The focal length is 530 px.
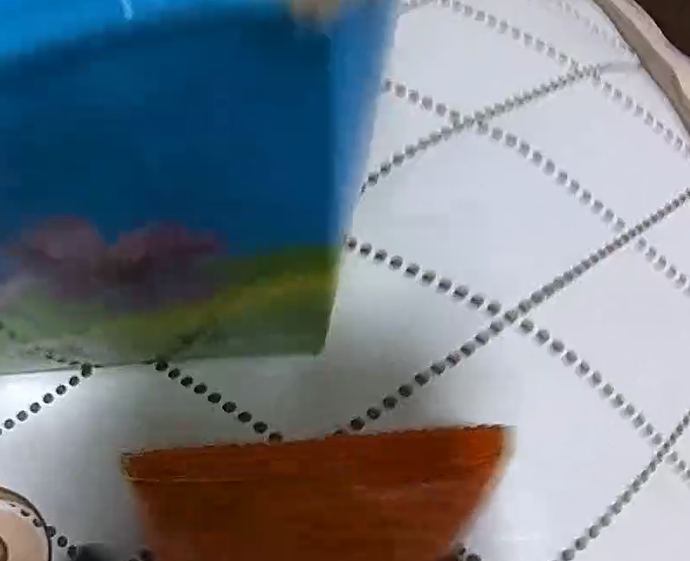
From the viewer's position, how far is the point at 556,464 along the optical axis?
12.6 cm

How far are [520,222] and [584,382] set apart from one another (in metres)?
0.049

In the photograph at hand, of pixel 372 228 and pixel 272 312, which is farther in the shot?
pixel 372 228

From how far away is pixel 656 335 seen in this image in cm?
14.5

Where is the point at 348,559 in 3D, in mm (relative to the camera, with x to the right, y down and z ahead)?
(2, 50, 89)

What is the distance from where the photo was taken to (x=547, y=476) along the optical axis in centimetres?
12.5

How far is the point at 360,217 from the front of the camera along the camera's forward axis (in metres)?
0.149

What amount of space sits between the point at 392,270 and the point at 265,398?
1.86 inches

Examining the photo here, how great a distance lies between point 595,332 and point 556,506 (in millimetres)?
50

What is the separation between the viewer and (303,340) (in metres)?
0.126

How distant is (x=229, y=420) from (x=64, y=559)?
61 millimetres

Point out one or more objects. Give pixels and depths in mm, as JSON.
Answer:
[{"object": "table", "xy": [573, 260], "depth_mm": 150}, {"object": "blue printed carton", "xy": [98, 173], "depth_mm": 56}, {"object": "brown-orange snack packet", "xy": [314, 519], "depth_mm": 92}]

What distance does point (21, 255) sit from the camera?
6.9cm

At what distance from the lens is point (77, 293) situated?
0.279ft

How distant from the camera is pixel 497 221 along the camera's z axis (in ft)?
0.498

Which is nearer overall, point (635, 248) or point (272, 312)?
point (272, 312)

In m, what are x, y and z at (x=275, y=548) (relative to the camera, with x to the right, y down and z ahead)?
(-0.012, 0.050, 0.091)
